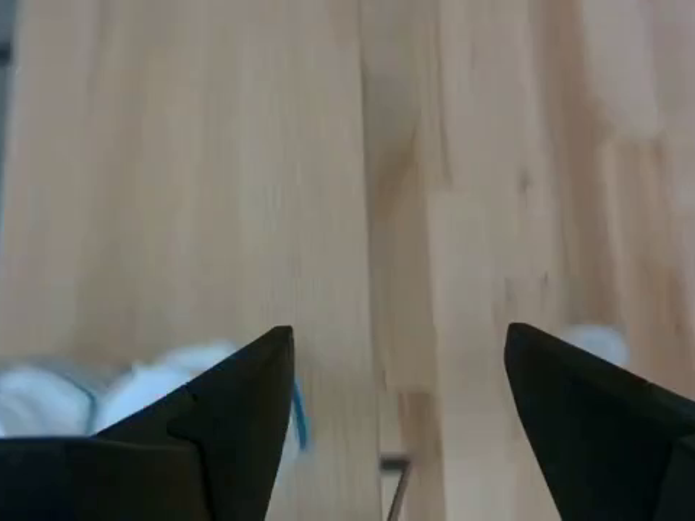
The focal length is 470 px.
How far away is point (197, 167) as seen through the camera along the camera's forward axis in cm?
23.9

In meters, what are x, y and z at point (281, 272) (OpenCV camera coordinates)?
(-0.031, 0.006, 0.222)

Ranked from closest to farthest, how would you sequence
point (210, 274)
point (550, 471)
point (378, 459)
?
point (550, 471), point (378, 459), point (210, 274)

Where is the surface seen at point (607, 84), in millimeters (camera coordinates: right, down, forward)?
(202, -136, 358)

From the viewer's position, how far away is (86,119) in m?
0.256

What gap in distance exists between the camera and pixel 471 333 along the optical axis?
34.2cm

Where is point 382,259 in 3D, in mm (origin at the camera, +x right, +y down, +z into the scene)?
(28, -1, 364)

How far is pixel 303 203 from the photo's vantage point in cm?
22.6

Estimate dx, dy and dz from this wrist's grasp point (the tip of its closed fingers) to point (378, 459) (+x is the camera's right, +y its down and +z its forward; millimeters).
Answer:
(1, 66, 91)

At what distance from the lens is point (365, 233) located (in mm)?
219

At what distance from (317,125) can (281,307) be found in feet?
0.300

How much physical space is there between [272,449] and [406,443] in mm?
271

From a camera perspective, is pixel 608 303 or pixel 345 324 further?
pixel 608 303

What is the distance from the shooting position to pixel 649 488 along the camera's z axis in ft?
0.199

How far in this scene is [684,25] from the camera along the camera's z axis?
0.355m

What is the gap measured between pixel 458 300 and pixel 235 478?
0.296 m

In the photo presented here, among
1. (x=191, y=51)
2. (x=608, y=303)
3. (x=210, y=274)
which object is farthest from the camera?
(x=608, y=303)

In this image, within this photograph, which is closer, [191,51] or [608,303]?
[191,51]

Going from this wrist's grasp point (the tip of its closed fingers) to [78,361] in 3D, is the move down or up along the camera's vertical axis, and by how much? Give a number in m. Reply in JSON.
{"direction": "down", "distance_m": 0.029}

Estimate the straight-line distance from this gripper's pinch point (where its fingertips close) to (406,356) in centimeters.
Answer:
24.6

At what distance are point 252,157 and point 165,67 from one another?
0.075m

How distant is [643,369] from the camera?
1.039 feet

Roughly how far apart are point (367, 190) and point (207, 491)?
179 millimetres

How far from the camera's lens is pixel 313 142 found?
231mm

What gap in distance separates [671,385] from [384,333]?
0.656 feet

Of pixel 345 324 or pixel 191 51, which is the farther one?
pixel 191 51

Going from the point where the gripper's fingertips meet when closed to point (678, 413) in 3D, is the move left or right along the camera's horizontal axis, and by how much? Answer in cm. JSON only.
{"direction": "right", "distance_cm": 3.4}
